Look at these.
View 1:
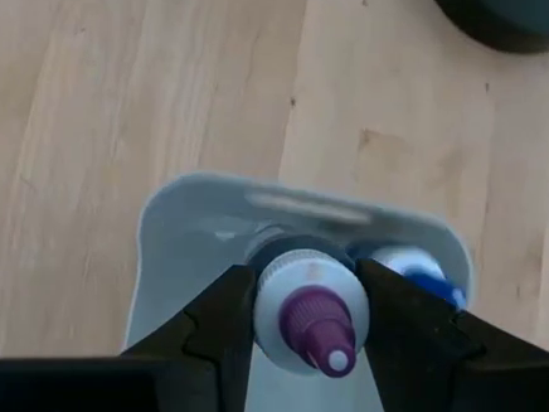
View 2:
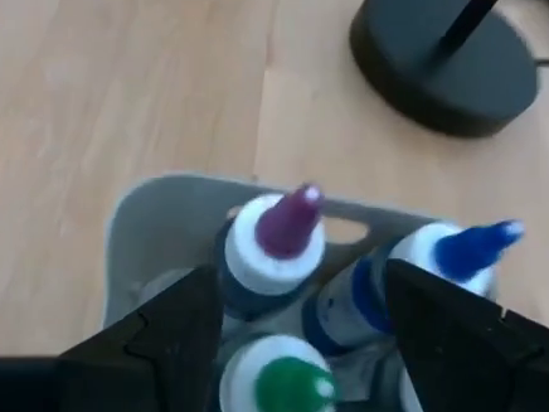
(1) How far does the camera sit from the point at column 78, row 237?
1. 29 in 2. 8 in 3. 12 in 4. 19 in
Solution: 2
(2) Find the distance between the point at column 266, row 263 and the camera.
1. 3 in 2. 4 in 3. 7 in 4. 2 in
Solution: 2
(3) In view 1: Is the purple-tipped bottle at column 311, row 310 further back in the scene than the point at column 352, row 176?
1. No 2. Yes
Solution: 1
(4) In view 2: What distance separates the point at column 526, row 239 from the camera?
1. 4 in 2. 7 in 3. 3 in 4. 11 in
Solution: 4
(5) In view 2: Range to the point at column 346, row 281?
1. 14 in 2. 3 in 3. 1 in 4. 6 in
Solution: 4
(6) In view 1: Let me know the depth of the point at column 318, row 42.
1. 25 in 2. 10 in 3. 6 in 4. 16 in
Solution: 2
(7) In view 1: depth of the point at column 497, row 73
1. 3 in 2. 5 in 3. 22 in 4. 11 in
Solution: 4
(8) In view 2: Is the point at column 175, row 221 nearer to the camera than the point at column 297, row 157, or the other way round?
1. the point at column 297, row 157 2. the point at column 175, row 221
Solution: 2
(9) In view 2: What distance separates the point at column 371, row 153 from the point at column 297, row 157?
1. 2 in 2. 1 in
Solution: 1
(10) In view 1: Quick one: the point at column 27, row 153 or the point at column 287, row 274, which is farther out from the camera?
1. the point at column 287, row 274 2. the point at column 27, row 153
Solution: 2
